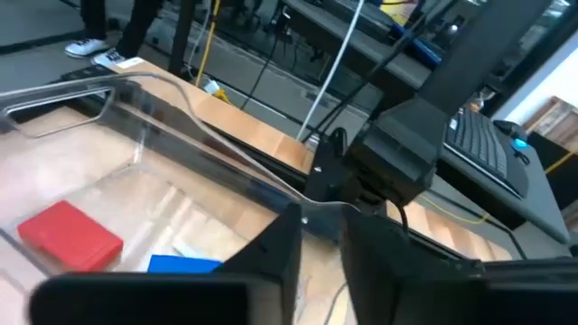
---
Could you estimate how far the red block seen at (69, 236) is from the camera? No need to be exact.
Roughly 22 centimeters from the viewpoint.

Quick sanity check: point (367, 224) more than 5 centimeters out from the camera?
yes

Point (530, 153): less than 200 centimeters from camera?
yes

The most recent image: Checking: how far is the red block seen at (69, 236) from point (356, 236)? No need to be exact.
It's about 24 centimeters.

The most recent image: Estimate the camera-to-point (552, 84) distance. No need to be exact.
I'd estimate 249 centimeters.

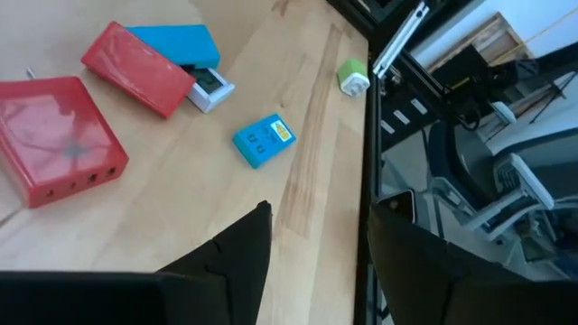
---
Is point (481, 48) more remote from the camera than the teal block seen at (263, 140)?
yes

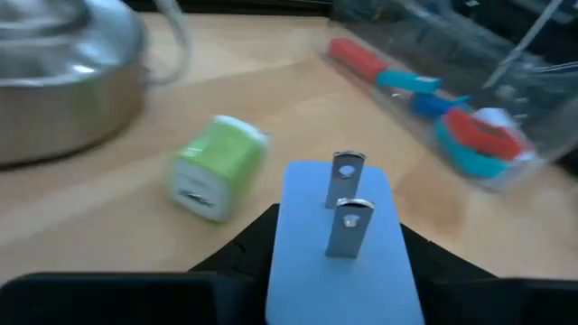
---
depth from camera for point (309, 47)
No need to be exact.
Looks like 29 centimeters.

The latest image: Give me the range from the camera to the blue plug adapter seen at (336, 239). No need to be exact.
I'd say 6 centimeters.

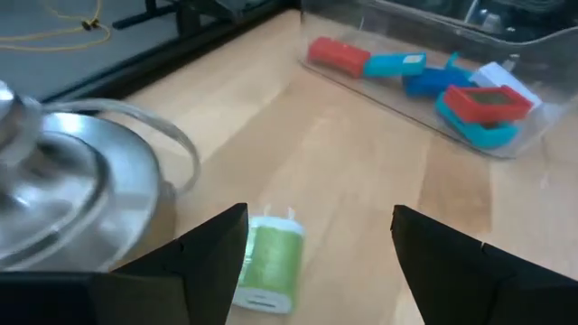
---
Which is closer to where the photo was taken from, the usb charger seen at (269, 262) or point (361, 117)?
That would be the usb charger seen at (269, 262).

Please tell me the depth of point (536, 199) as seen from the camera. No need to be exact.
Depth: 21 centimeters.

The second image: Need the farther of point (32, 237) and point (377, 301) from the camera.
Point (377, 301), by depth.

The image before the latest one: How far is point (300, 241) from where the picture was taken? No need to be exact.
Close to 6 centimeters.

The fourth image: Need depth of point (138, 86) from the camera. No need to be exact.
25 centimeters, roughly.

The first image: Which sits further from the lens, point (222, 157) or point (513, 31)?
Point (222, 157), by depth.

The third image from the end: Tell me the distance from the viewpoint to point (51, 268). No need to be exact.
About 14 centimeters.

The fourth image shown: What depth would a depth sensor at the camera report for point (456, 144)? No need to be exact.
Approximately 25 centimeters.

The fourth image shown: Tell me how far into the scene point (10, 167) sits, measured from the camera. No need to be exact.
Roughly 10 centimeters from the viewpoint.

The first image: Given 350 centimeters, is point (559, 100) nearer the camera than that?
yes

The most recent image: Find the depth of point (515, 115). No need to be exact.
Roughly 24 centimeters.

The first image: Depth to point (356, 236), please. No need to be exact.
That's 8 centimeters.

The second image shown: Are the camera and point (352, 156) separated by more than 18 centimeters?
yes

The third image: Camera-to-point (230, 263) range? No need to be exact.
The camera is 6 centimeters from point (230, 263).

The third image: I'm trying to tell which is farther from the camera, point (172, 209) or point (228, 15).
I think point (228, 15).

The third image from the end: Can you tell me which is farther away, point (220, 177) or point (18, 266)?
I think point (220, 177).

